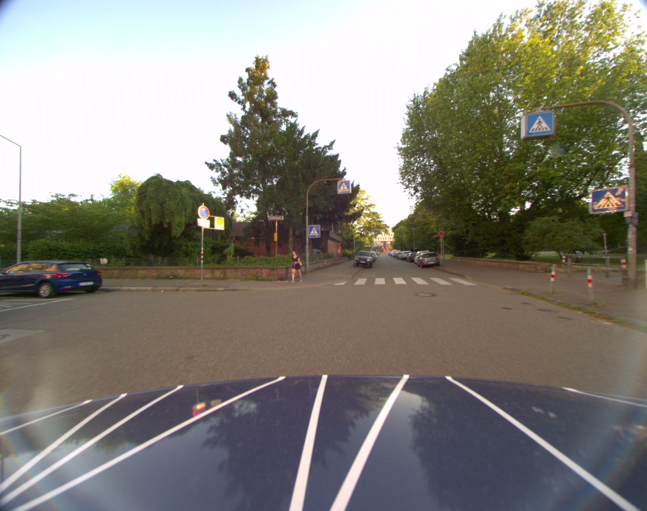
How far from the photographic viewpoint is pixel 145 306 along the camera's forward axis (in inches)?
306

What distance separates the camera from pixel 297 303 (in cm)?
778

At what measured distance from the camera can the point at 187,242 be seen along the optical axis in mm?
15427

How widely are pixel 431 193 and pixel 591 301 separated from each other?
2037cm

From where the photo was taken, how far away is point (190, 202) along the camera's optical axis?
14226mm

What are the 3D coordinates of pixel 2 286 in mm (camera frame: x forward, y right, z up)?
(9272, -12227, -1186)

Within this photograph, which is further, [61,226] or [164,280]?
[61,226]

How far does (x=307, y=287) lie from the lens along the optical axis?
11965 millimetres

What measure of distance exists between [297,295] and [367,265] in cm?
1593

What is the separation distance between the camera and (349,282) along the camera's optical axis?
13600 mm

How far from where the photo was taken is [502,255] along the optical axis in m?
23.6

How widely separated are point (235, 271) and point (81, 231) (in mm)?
14782

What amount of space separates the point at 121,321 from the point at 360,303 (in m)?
6.49

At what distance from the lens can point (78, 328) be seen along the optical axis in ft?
18.7

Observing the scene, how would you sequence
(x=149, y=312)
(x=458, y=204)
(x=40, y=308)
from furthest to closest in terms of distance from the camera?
(x=458, y=204)
(x=40, y=308)
(x=149, y=312)

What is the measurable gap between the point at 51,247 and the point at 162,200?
10410 millimetres

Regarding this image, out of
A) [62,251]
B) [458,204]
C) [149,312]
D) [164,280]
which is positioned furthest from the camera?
[458,204]

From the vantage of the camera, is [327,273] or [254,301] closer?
[254,301]

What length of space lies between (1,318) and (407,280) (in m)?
15.2

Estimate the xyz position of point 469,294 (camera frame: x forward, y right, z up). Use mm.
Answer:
(8782, 5353, -1428)

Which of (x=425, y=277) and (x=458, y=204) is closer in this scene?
(x=425, y=277)

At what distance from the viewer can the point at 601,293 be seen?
7.74 m

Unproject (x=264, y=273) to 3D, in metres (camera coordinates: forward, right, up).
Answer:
(12.60, -3.08, -0.94)
